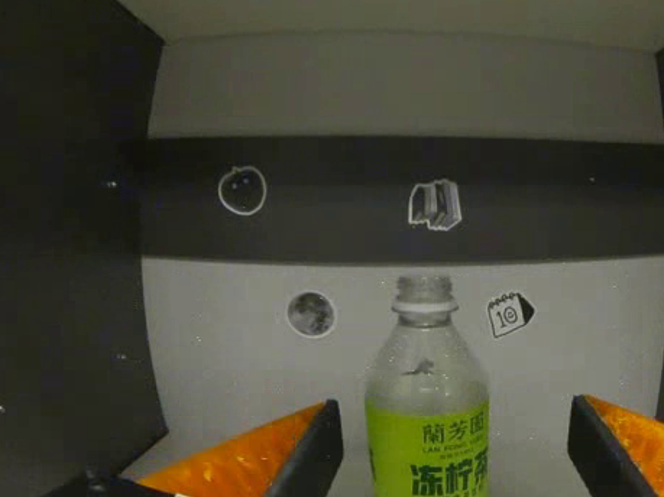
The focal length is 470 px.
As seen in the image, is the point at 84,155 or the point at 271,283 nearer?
the point at 84,155

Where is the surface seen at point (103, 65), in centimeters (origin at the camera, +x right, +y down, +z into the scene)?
(-19.0, -14.9, 30.6)

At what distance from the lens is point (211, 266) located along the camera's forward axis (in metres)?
0.41

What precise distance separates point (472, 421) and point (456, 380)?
2.3 cm

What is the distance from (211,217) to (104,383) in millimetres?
190

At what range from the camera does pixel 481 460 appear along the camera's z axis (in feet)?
0.64

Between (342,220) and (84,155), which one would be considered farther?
(342,220)

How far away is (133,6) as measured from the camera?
311mm

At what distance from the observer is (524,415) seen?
0.39 meters

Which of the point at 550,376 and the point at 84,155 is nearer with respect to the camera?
the point at 84,155

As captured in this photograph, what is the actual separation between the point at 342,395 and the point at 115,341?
0.21m

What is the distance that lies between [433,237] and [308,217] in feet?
0.35

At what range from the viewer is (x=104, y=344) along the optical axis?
34.1cm

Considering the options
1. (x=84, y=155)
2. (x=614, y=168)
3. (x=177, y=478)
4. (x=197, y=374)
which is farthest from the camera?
(x=197, y=374)

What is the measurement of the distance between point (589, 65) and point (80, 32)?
44.1 centimetres

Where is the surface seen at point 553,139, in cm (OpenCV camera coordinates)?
(19.5, -11.0, 36.6)

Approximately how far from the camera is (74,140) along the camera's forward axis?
290 mm

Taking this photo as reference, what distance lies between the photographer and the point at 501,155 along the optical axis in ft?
1.21

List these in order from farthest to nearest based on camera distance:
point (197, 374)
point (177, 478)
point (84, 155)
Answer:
point (197, 374) → point (84, 155) → point (177, 478)

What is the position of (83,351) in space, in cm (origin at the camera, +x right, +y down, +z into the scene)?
(-19.3, 9.1, 30.8)

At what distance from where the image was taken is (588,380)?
381mm

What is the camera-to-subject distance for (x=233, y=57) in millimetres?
388

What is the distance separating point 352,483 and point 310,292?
0.636 ft
